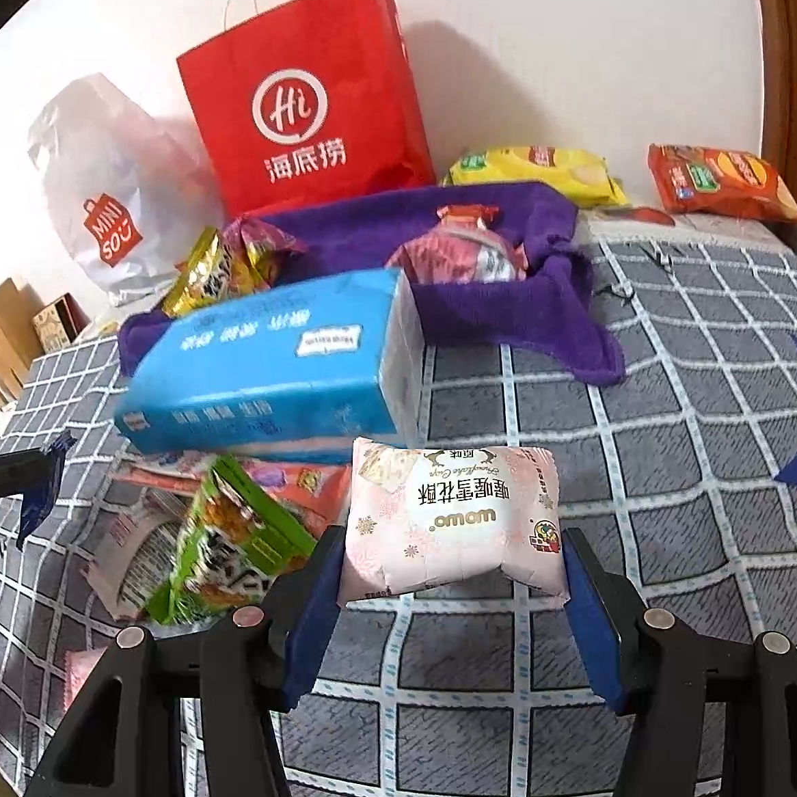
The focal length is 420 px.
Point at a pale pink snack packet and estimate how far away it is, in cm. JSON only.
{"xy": [432, 516], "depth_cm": 10.5}
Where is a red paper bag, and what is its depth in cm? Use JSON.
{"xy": [303, 99], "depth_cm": 29.6}
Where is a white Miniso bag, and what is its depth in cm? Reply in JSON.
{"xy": [132, 201], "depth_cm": 32.3}
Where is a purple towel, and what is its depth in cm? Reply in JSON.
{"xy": [538, 312], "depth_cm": 21.0}
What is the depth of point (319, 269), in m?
0.334
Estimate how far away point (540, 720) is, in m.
0.107
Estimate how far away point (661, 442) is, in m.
0.172
